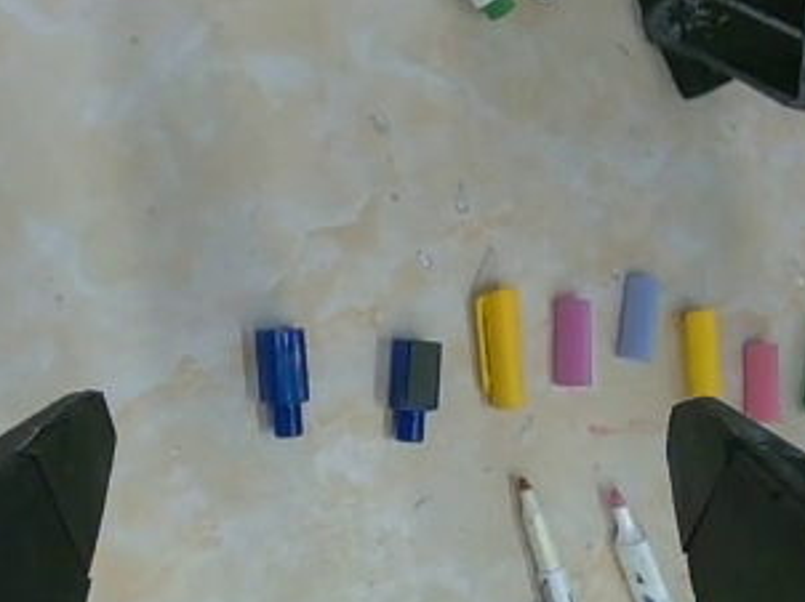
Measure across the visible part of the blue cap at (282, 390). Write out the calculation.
True span ≈ 3.4 cm
Edge pixels: (282, 328), (282, 438)
Span in the image = 438 - 328 = 110 px
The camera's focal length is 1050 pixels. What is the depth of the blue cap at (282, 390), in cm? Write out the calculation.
Depth = focal length · true span / span in the image = 1050 · 3.4 / 110 = 32.5 cm
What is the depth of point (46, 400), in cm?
29.8
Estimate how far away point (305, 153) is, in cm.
33.4
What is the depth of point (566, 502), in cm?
36.8
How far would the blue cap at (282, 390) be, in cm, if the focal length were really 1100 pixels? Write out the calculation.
Depth = focal length · true span / span in the image = 1100 · 3.4 / 110 = 34.0 cm
